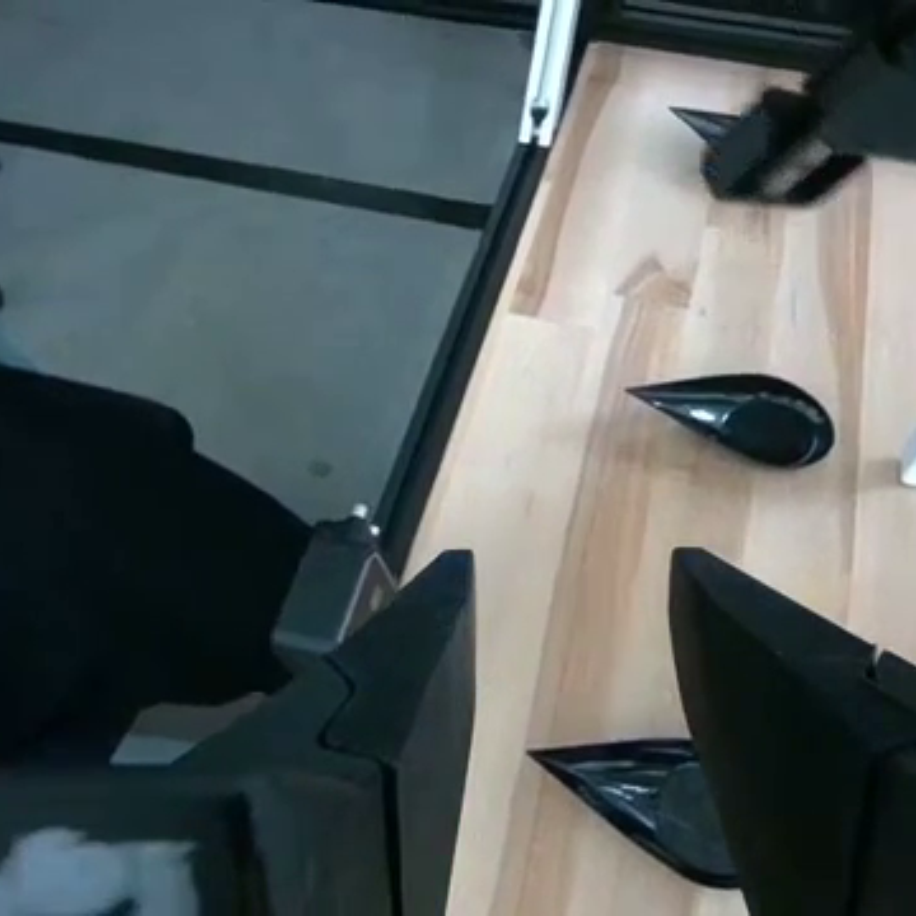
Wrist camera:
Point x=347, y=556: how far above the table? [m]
0.052
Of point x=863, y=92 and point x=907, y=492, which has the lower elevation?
point x=907, y=492
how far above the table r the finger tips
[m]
0.225
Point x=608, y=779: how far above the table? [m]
0.023
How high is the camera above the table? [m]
0.328
